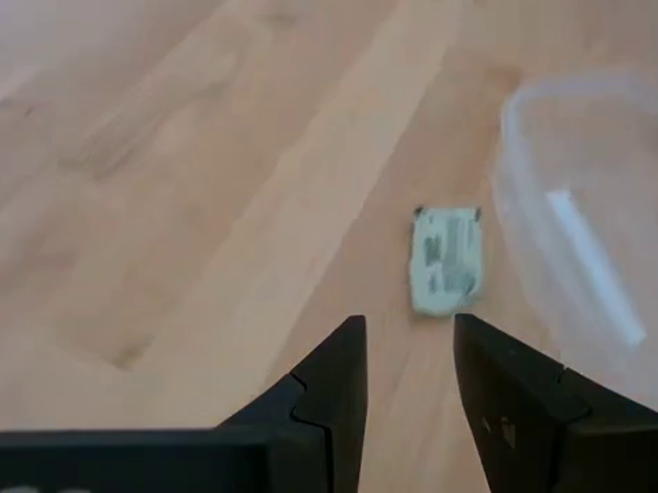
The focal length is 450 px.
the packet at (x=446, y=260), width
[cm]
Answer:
3.3
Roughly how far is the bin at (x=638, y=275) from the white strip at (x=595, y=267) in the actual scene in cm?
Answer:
2.2
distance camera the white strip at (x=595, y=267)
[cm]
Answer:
20.7
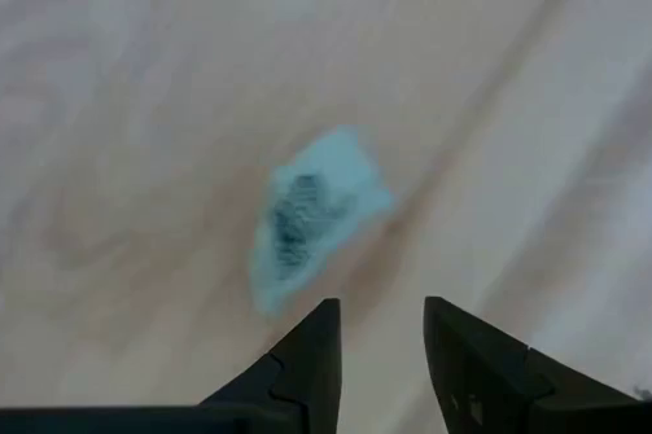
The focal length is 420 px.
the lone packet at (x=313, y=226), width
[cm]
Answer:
3.1
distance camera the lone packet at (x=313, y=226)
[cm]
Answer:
13.7
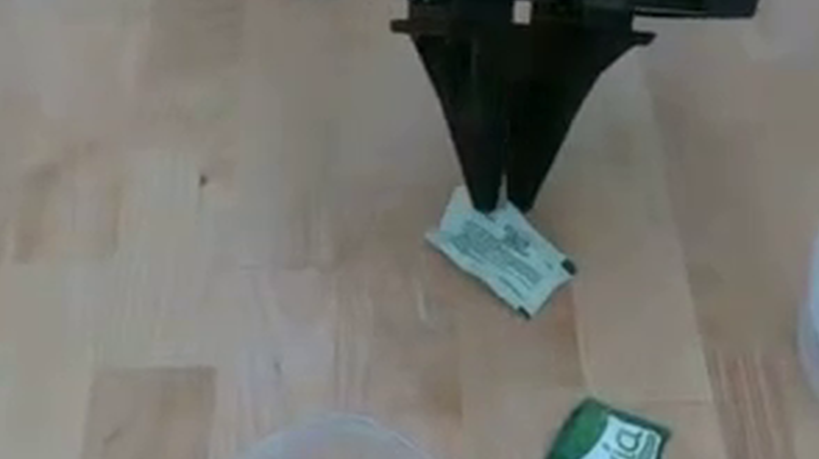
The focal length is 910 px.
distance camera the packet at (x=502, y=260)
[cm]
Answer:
36.2
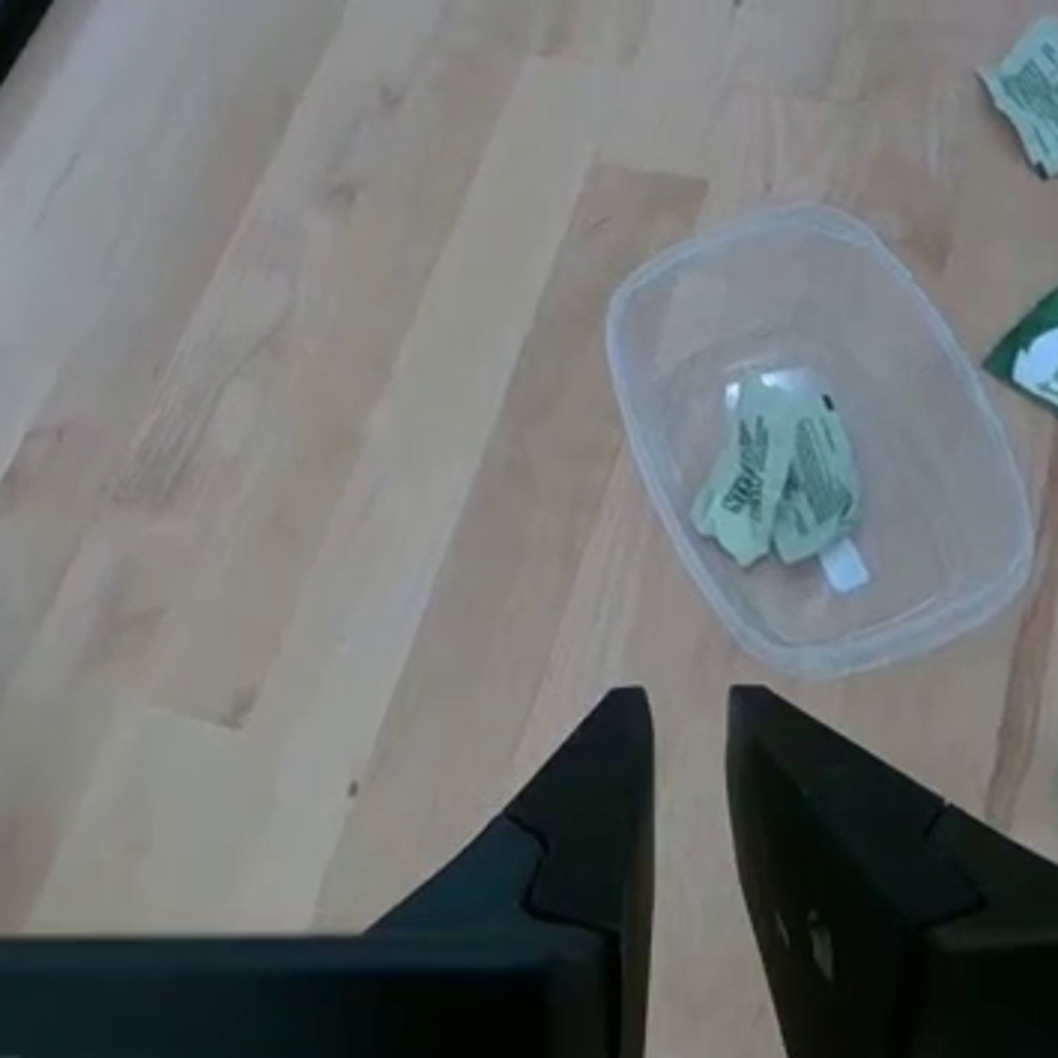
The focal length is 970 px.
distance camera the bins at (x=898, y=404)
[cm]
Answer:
33.0
